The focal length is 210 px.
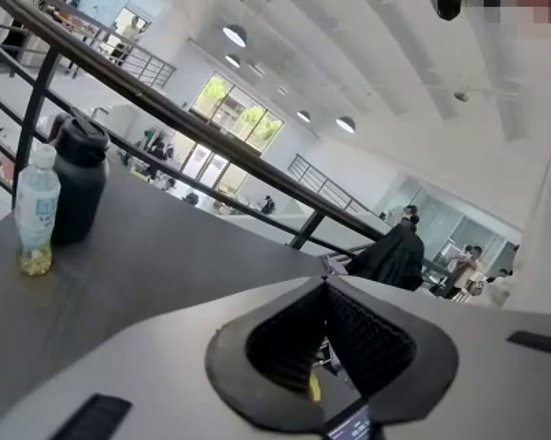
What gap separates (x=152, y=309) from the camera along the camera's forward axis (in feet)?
1.280

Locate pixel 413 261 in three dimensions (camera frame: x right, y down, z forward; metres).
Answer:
(0.791, 0.279, 1.068)

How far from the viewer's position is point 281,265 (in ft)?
2.689

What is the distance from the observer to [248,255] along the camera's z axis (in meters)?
0.744

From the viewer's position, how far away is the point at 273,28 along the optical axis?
3.063m

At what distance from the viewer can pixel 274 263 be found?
799mm

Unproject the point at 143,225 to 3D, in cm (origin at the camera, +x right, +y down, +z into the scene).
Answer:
(-34.8, 2.5, 53.6)

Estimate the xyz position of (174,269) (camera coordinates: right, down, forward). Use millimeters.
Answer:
(-241, 121, 503)

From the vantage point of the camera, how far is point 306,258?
989 millimetres

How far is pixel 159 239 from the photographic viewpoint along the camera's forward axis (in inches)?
21.40

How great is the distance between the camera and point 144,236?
0.514 m

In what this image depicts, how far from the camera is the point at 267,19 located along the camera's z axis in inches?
114.65
